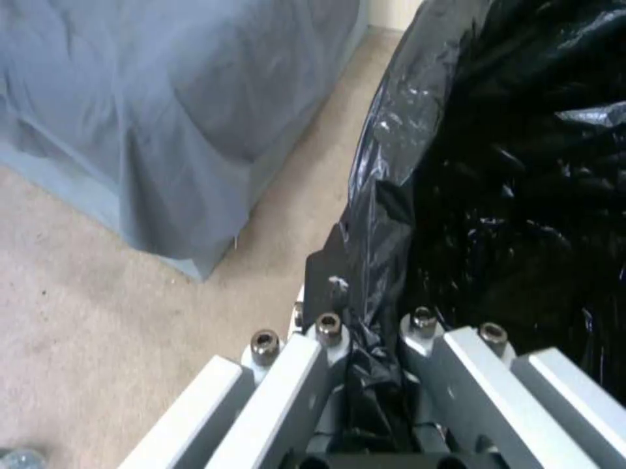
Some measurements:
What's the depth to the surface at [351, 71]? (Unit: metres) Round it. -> 0.87
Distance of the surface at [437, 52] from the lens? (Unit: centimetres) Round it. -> 13
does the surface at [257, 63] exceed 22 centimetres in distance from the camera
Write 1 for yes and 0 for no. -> 1
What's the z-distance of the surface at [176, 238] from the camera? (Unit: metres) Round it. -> 0.41
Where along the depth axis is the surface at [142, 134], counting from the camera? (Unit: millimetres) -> 346
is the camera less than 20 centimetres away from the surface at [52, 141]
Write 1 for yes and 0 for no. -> 0
